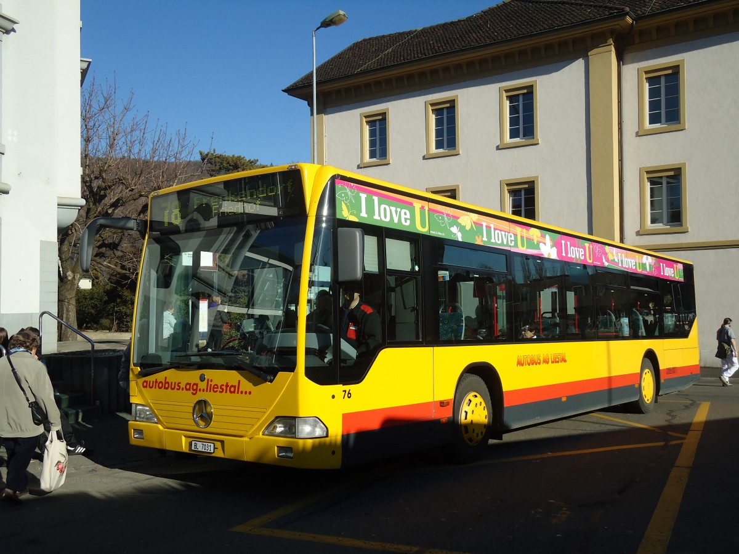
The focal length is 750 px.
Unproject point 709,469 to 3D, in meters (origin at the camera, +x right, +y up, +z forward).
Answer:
(3.64, -2.06, 8.05)

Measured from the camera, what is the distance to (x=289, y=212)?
679 cm

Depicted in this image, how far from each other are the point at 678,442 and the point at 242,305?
6.39 meters

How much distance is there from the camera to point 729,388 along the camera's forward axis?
18.4m

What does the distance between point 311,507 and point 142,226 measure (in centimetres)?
347

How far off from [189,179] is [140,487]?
96.7 feet

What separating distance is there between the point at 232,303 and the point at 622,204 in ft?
69.5

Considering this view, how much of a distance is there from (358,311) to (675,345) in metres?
10.4

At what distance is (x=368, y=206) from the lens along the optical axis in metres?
7.31

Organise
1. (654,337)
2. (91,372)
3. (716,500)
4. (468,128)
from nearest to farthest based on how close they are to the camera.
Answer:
(716,500) < (91,372) < (654,337) < (468,128)

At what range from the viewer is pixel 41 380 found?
6773 mm

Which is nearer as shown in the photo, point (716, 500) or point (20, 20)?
point (716, 500)

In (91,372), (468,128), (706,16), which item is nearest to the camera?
(91,372)

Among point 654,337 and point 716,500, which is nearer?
point 716,500

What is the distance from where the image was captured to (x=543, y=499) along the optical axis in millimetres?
6734

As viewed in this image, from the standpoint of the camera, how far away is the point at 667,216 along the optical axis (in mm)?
24703

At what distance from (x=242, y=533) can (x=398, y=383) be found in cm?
227

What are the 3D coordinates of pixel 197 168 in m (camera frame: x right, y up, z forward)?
(-8.57, 5.38, 37.41)

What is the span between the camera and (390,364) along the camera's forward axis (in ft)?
23.8

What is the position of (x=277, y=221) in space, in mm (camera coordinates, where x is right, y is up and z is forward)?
(-838, 502, 6844)

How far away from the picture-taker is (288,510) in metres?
6.44

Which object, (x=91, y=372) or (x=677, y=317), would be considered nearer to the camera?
(x=91, y=372)

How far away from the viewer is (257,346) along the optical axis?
6613mm
